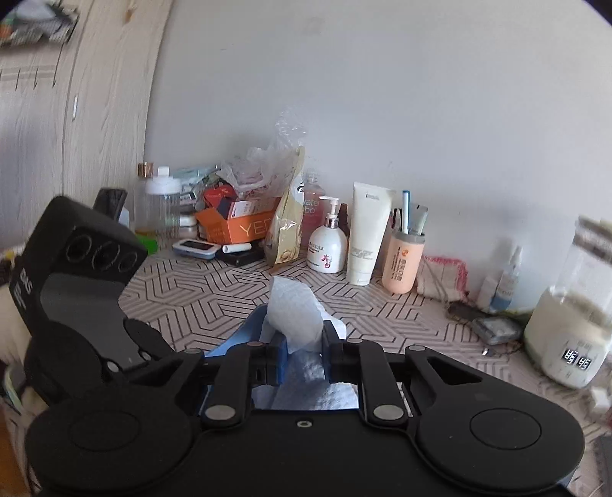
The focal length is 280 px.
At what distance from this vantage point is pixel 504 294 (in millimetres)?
452

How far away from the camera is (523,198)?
1.350 feet

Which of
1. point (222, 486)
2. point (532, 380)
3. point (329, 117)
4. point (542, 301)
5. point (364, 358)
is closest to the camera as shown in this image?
point (222, 486)

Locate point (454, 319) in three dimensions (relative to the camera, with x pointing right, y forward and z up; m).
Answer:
(0.257, 0.433, -0.089)

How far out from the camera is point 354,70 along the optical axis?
525mm

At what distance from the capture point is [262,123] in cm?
69.1

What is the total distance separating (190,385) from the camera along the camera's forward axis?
0.076 meters

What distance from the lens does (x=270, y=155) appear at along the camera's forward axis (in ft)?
1.805

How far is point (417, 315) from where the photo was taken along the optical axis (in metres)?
0.438

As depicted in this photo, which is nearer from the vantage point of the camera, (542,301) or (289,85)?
(542,301)

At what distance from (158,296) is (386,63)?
2.085ft

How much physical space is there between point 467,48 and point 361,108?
283mm

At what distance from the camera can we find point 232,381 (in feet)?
0.240

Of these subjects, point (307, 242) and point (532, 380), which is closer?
point (532, 380)

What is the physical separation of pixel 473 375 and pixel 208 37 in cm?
113.2

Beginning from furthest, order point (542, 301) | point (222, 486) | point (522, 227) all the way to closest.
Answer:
point (522, 227)
point (542, 301)
point (222, 486)

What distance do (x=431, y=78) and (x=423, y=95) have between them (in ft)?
0.152

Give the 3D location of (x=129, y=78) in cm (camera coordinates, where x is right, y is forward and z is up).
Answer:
(-71.6, 81.3, 77.4)

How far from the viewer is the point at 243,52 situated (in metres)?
0.665

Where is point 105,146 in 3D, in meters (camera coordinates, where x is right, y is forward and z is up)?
(-0.789, 0.859, 0.481)

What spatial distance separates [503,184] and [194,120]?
2.993 ft

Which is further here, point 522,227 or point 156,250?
point 156,250

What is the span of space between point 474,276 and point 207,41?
1.086 m
